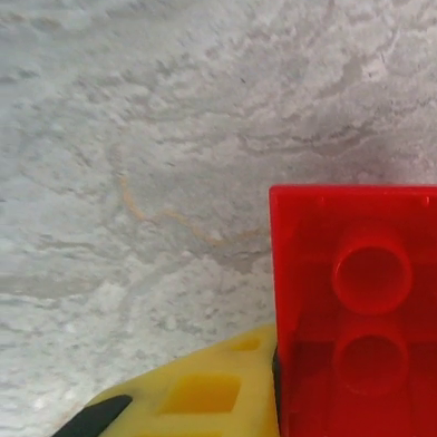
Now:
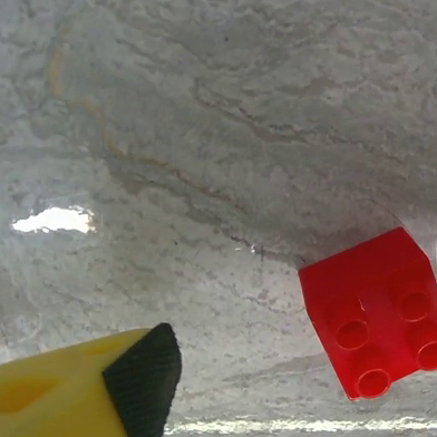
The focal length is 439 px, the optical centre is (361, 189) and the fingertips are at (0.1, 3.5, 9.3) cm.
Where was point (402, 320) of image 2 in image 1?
out of view
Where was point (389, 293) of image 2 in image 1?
out of view
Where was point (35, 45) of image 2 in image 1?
[103, 186]
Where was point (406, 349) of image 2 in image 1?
out of view
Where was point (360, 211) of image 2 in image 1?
out of view
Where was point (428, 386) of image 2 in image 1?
out of view
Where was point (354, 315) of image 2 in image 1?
out of view
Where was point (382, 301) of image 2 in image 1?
out of view
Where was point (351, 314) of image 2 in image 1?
out of view
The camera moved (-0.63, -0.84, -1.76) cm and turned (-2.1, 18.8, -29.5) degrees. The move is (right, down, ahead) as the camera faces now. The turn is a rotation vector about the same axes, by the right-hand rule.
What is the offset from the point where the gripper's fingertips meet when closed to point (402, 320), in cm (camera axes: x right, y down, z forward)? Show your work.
Same point in image 1: out of view, so can't triangulate
Estimated depth: about 10.6 cm
Right of the camera = (x - centre x) * depth / focal length = (402 - 361) * 10.6 / 439 = 1.0 cm
Down from the camera = (y - centre y) * depth / focal length = (320 - 189) * 10.6 / 439 = 3.2 cm
From the fingertips = (right, down, depth) - fingertips = (1.0, 3.2, 10.6) - (0.1, 3.5, 9.3) = (0.9, -0.3, 1.3) cm
Between the fingers? maybe
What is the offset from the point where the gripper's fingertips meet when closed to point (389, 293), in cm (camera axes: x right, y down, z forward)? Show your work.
Same point in image 1: out of view, so can't triangulate
Estimated depth: about 10.3 cm
Right of the camera = (x - centre x) * depth / focal length = (389 - 361) * 10.3 / 439 = 0.7 cm
Down from the camera = (y - centre y) * depth / focal length = (293 - 189) * 10.3 / 439 = 2.4 cm
From the fingertips = (right, down, depth) - fingertips = (0.7, 2.4, 10.3) - (0.1, 3.5, 9.3) = (0.6, -1.1, 1.0) cm
Between the fingers? maybe
